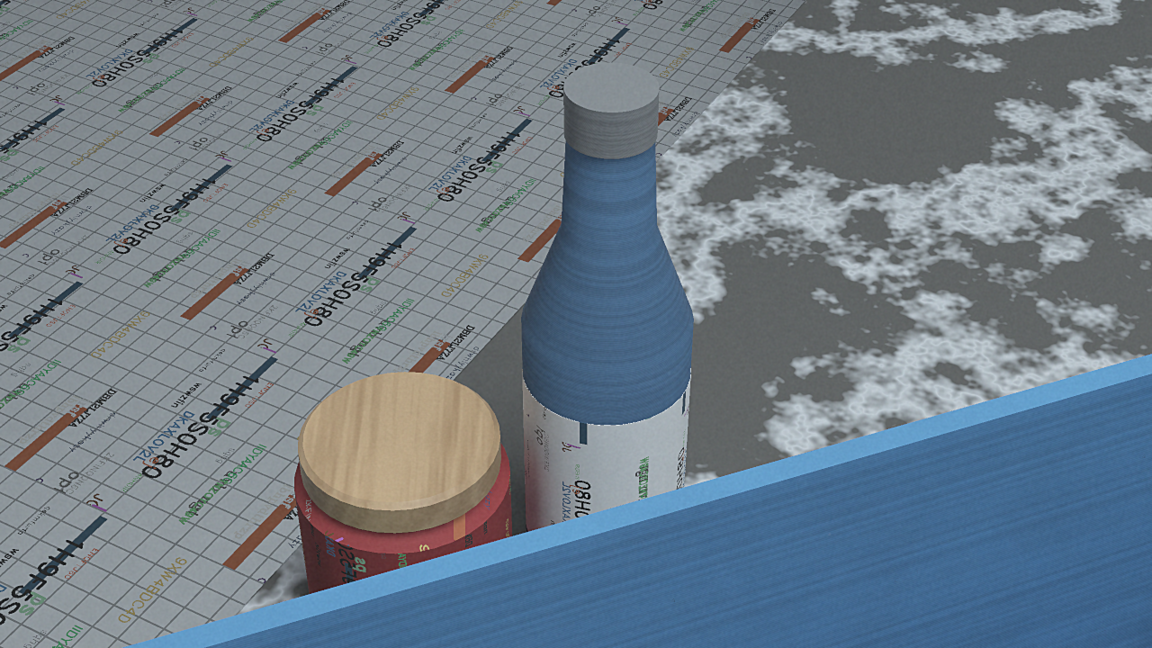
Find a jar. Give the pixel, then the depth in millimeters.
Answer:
(398, 477), 590 millimeters

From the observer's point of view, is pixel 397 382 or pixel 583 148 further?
pixel 397 382

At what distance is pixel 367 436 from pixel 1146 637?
0.27 meters

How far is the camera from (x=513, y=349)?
791 millimetres

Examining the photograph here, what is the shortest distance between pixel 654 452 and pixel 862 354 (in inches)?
8.76

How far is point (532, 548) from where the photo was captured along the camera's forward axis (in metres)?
0.39

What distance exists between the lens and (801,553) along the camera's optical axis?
1.415 ft

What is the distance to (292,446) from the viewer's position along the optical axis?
193.9cm

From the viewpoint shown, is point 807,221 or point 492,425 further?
point 807,221

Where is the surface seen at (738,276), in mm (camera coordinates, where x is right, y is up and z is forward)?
(80, 23, 835)

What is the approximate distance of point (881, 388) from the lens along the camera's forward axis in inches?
30.34

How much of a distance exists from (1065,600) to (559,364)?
180 millimetres

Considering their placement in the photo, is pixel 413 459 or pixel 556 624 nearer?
pixel 556 624

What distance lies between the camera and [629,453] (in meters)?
0.59

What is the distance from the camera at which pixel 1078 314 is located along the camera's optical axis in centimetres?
81.2

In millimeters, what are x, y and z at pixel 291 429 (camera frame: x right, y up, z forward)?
(-329, -122, 1961)

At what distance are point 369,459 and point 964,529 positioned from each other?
0.23 metres

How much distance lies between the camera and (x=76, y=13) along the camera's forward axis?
272.2 centimetres
